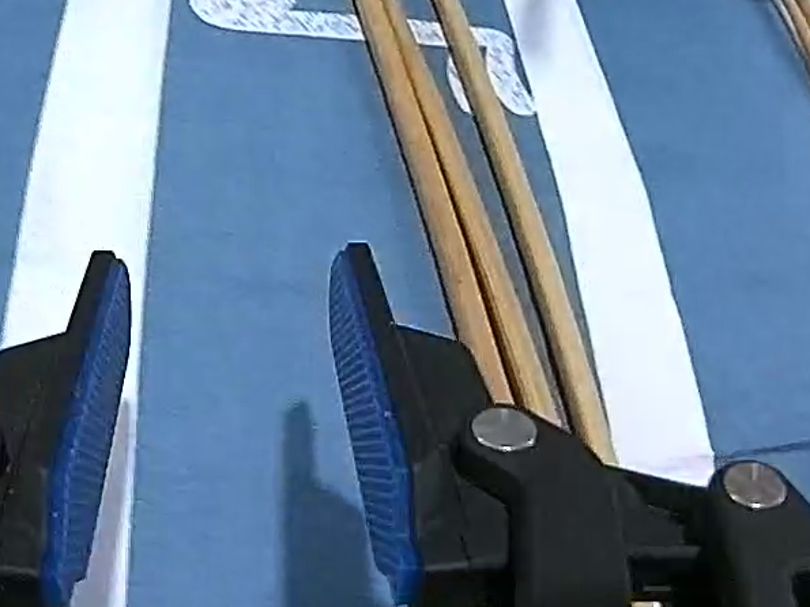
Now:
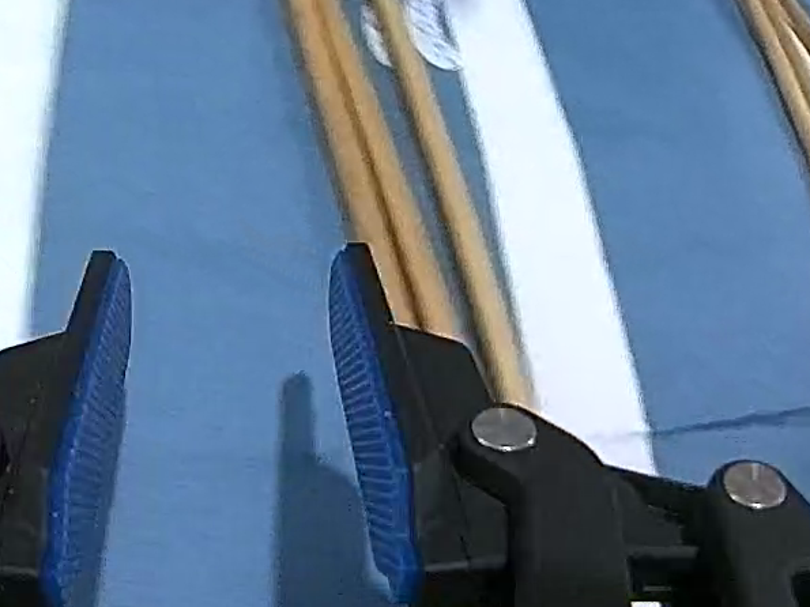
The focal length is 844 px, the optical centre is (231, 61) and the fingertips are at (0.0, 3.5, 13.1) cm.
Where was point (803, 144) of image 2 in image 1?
out of view
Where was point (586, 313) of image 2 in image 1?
[657, 349]
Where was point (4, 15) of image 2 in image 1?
[104, 69]
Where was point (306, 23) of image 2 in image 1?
[392, 74]
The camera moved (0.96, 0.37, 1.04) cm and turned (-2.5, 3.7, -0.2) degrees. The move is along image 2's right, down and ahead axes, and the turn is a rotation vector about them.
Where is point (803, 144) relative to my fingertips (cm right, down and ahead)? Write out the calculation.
Same point in image 1: out of view, so can't triangulate
Estimated depth ≈ 22.9 cm
Right of the camera ≈ 18.8 cm
Down from the camera ≈ 2.8 cm
From the fingertips = (right, down, depth) − fingertips = (18.8, 2.8, 22.9) − (0.0, 3.5, 13.1) = (18.8, -0.7, 9.8) cm
Between the fingers? no
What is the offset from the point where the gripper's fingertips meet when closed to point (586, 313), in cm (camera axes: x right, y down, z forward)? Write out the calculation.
Same point in image 1: (657, 349)
Lens distortion: too large to triangulate
Estimated depth ≈ 17.7 cm
Right of the camera ≈ 8.2 cm
Down from the camera ≈ 5.9 cm
From the fingertips = (right, down, depth) − fingertips = (8.2, 5.9, 17.7) − (0.0, 3.5, 13.1) = (8.2, 2.4, 4.6) cm
Between the fingers? no
